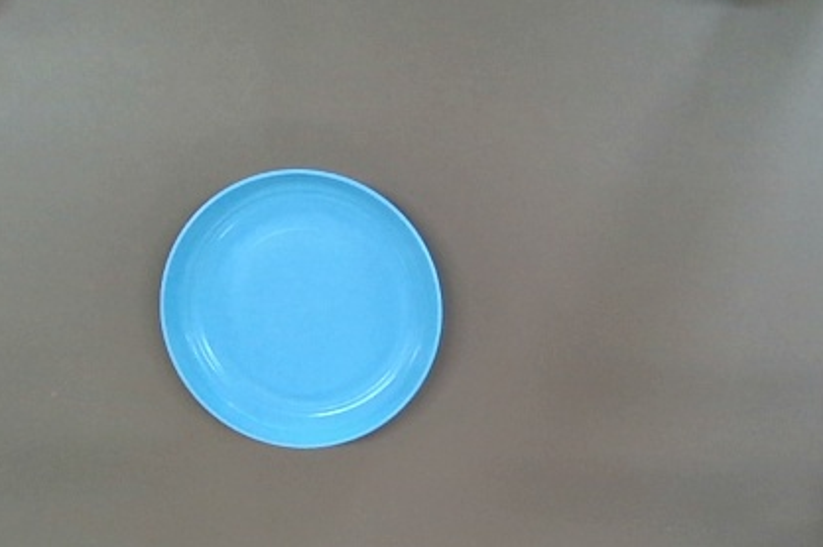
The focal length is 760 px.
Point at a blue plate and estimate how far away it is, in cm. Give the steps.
Location: (304, 307)
Opposite edges: (160, 308), (443, 308)
Size in pixels = 443 − 160 = 283 px
Actual size ≈ 20.5 cm
Distance = focal length × actual size ÷ size in pixels = 760 × 20.5 ÷ 283 = 55.1 cm
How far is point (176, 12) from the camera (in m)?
0.524
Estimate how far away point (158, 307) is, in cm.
56.5
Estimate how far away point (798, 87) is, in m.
0.523
